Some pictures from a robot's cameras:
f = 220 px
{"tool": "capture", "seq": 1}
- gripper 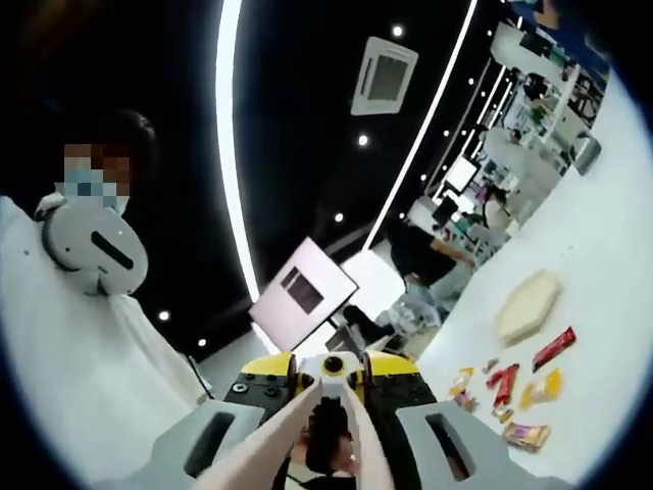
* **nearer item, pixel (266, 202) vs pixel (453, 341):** pixel (453, 341)
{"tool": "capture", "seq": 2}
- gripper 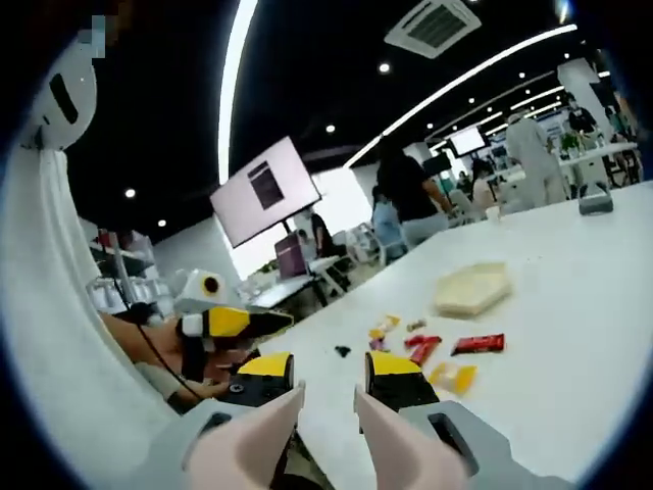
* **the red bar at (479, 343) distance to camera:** 0.26 meters
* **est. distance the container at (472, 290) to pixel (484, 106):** 6.08 meters
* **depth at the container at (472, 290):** 0.43 meters
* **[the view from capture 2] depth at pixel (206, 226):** 4.20 meters
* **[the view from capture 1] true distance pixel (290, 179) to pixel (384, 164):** 1.89 meters
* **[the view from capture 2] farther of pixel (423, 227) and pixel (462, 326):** pixel (423, 227)
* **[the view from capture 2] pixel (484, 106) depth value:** 3.49 meters
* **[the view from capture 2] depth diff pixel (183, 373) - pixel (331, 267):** -2.48 meters
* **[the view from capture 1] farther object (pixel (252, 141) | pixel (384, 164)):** pixel (384, 164)
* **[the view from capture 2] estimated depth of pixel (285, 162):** 0.92 meters
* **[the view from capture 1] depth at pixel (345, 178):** 3.15 meters
